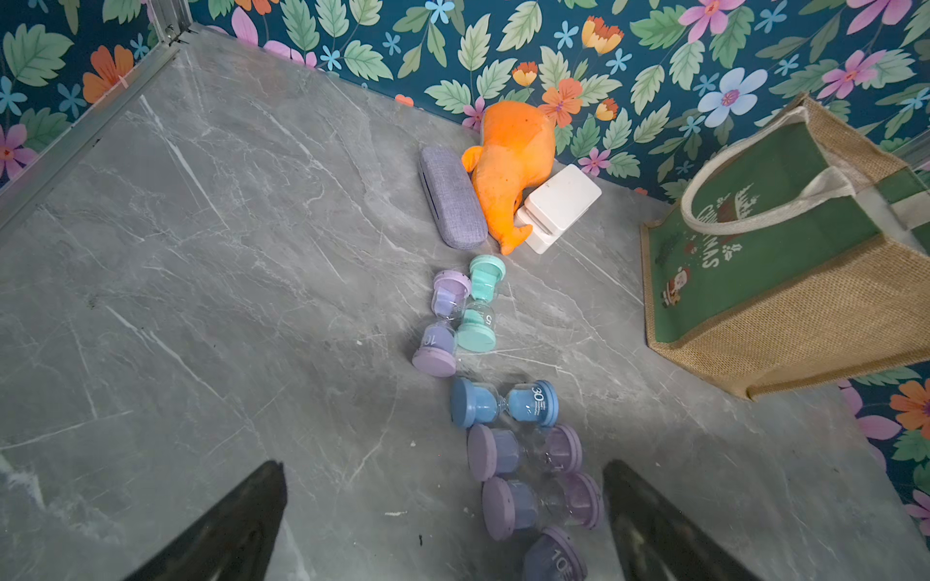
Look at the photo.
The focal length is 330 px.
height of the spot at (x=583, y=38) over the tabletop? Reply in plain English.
Its height is 15.9 cm.

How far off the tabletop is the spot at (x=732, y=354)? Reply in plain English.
Its height is 6.4 cm.

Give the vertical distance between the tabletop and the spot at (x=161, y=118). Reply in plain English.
Its height is 0.0 cm.

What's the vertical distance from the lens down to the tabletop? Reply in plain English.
The camera is at 31.8 cm.

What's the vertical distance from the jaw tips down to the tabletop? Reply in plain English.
The drop is 21.6 cm.

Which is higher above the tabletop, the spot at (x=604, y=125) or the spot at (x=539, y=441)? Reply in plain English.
The spot at (x=604, y=125) is higher.

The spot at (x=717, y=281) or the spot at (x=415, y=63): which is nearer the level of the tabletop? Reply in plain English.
The spot at (x=415, y=63) is lower.

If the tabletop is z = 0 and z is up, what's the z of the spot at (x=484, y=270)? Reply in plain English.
It's 2.5 cm up.

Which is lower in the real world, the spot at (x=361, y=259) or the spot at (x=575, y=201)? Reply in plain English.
It's the spot at (x=361, y=259).

